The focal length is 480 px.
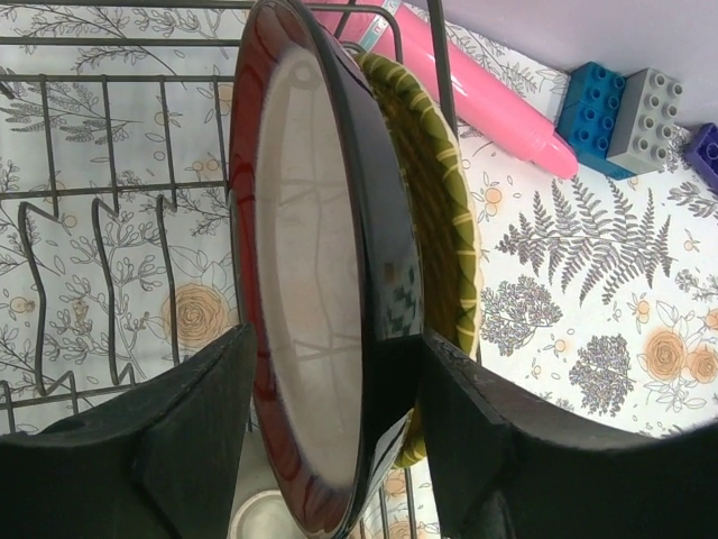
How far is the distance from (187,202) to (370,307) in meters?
0.215

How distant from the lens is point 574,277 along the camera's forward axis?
14.42 inches

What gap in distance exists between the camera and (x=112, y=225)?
0.277m

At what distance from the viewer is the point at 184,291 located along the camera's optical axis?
0.943ft

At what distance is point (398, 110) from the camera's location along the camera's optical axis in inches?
6.24

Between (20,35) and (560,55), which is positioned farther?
(560,55)

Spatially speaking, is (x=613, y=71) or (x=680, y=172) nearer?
(x=613, y=71)

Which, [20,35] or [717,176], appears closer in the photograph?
[20,35]

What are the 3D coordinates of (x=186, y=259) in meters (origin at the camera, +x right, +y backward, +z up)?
(-0.105, -0.288, 0.006)

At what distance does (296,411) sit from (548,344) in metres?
0.214

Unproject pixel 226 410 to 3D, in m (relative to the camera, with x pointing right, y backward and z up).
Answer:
(-0.031, -0.111, -0.033)

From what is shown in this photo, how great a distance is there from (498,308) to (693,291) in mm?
178

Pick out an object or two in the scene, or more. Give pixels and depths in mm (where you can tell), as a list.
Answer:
- cream plate (307, 281)
- yellow-green woven-look plate (431, 202): 146 mm

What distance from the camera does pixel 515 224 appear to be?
1.157 feet

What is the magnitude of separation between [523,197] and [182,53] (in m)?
0.249

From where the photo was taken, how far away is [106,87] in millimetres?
254

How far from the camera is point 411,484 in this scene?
325 mm

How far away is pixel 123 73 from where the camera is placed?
0.280 meters
